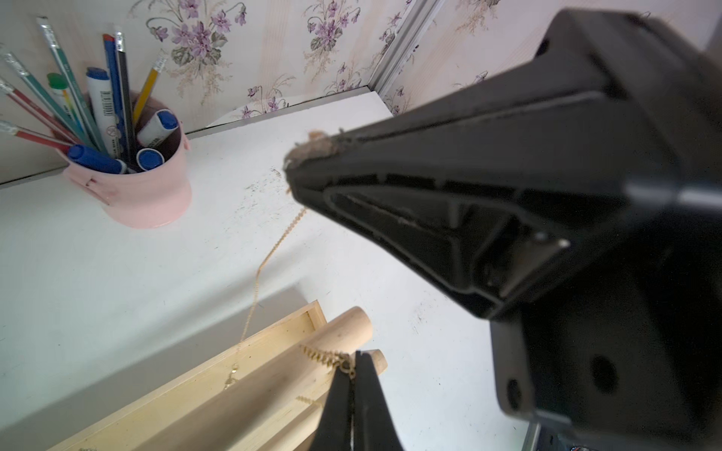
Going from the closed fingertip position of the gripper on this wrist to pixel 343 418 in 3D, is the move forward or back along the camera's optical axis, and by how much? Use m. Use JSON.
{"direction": "back", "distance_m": 0.030}

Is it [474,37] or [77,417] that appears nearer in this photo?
[77,417]

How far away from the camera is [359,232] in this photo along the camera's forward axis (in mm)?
87

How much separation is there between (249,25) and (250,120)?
14.2 cm

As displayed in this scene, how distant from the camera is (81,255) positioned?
10.78 inches

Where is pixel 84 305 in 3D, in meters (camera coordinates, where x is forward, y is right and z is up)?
(0.260, -0.281, -0.080)

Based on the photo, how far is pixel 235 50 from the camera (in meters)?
0.354

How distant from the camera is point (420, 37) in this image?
56.3cm

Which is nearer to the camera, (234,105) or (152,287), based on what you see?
(152,287)

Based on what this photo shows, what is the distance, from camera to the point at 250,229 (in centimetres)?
36.6

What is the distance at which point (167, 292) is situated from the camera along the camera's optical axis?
296 millimetres

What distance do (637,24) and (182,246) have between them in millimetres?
395

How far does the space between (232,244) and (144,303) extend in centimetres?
10.8

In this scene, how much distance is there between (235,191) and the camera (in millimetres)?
378

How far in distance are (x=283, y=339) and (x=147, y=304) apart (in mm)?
157

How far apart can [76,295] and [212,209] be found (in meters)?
0.155

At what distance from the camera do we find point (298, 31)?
0.398 m

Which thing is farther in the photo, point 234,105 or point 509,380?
point 234,105

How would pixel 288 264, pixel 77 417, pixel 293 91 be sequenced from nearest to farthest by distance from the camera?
pixel 77 417 < pixel 288 264 < pixel 293 91

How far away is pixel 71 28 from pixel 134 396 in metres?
0.332

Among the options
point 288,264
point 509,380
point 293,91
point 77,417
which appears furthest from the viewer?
point 293,91

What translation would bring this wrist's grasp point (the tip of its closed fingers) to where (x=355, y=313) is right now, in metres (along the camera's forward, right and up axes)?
(0.035, 0.000, 0.007)

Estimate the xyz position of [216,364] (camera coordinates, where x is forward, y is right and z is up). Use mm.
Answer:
(289, -159, -152)

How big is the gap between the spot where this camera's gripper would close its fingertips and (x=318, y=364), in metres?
0.021

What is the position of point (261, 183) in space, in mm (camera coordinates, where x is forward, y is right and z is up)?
(401, -150, 58)

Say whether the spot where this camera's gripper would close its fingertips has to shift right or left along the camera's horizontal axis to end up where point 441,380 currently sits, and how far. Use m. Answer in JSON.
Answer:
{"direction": "right", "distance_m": 0.140}

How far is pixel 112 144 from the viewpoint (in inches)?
9.98
